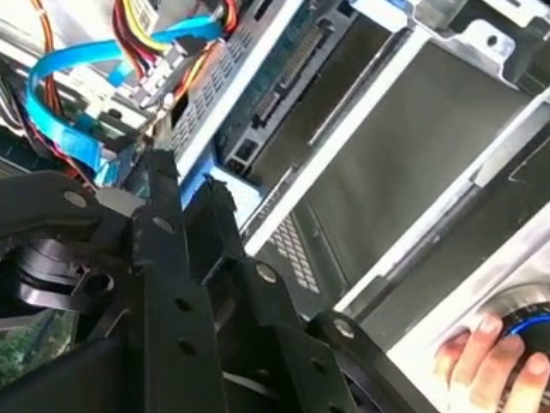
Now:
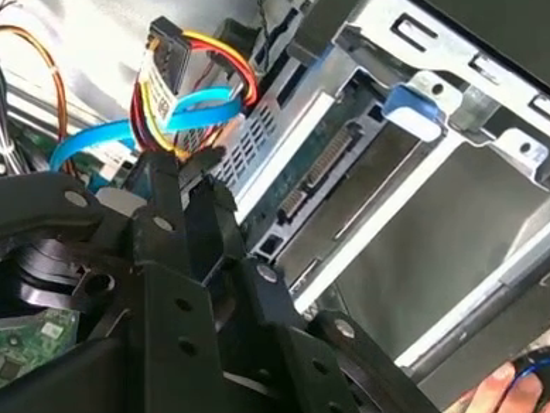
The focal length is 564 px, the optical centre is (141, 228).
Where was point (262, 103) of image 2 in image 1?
[241, 26]
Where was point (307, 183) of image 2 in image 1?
[280, 84]
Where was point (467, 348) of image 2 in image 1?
[442, 256]
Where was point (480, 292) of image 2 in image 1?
[451, 192]
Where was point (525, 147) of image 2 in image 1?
[491, 40]
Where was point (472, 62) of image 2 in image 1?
out of view
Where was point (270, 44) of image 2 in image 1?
out of view
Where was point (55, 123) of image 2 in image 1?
hidden
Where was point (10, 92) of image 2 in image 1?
out of view
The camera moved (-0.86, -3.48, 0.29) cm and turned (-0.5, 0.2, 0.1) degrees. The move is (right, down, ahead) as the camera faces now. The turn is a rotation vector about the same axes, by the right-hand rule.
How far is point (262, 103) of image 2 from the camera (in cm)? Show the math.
Same point in image 1: (241, 26)
Lens distortion: small
Without the rotation = (241, 26) rotated by (0.5, -0.2, -0.1) degrees = (239, 20)
Disparity in y = 20 - 103 = -83 px
Pixels from centre = 20 - 228 = -208 px
Depth = (focal length × move down - pixels from centre × move ahead) / disparity = (564 × (-3.48) - (-208) × 0.29) / (-83) = (-1962.72 - (-60.32)) / (-83) = -1902.4 / (-83) = 22.9 cm
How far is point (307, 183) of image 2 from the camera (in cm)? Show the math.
Same point in image 1: (280, 84)
Lens distortion: small
Without the rotation = (280, 84) rotated by (0.5, -0.2, -0.1) degrees = (278, 79)
Disparity in y = 79 - 183 = -104 px
Pixels from centre = 79 - 228 = -149 px
Depth = (focal length × move down - pixels from centre × move ahead) / disparity = (564 × (-3.48) - (-149) × 0.29) / (-104) = (-1962.72 - (-43.21)) / (-104) = -1919.51 / (-104) = 18.5 cm
